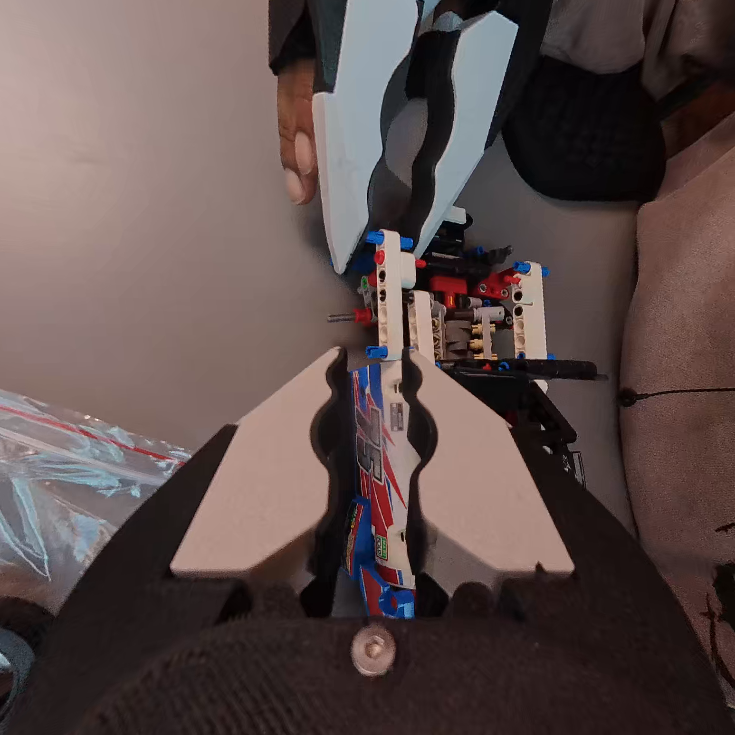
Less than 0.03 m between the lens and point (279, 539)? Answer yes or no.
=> No.
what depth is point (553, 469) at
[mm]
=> About 81 mm.
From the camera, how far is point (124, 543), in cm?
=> About 6.7 cm.
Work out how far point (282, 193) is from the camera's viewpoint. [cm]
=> About 20.2 cm.
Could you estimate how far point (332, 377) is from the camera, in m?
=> About 0.117 m.
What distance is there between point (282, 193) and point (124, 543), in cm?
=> About 18.0 cm.
